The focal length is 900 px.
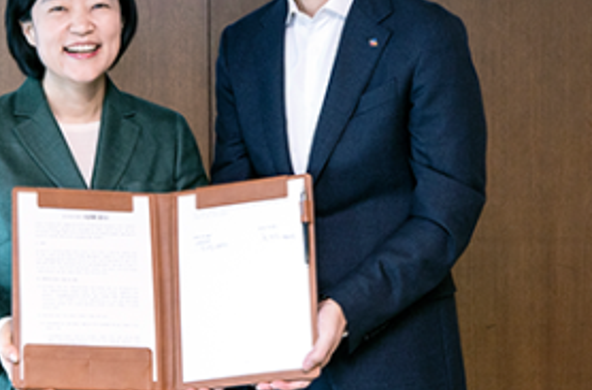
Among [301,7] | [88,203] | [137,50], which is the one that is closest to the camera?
[88,203]

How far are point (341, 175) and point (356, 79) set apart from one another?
0.18 meters

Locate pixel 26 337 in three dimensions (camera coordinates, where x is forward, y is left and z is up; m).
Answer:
(1.49, 0.44, -0.23)

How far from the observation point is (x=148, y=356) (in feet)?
5.03

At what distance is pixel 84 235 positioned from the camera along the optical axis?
1501mm

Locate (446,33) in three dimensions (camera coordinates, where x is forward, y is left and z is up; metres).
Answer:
(1.69, -0.28, 0.31)

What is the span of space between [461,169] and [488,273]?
43.2 inches

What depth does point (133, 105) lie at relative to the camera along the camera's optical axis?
169cm

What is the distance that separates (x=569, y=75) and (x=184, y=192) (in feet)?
4.92

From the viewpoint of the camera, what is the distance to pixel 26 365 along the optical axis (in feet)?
4.84

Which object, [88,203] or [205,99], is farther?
[205,99]

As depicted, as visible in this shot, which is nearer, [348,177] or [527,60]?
[348,177]

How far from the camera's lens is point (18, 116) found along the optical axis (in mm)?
1614

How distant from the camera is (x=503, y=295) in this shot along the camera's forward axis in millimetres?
2742

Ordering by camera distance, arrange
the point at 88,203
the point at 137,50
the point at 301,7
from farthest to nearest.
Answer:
the point at 137,50 → the point at 301,7 → the point at 88,203

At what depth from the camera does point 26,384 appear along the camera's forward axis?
1.48 meters

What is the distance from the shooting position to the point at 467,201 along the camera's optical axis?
5.59ft

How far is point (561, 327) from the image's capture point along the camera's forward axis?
2.77m

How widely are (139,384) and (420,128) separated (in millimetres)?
677

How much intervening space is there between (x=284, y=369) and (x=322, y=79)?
55 centimetres

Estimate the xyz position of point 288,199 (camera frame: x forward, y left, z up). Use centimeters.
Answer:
(153, 1, 0)

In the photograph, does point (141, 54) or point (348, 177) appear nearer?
point (348, 177)

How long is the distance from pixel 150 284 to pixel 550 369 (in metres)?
1.62
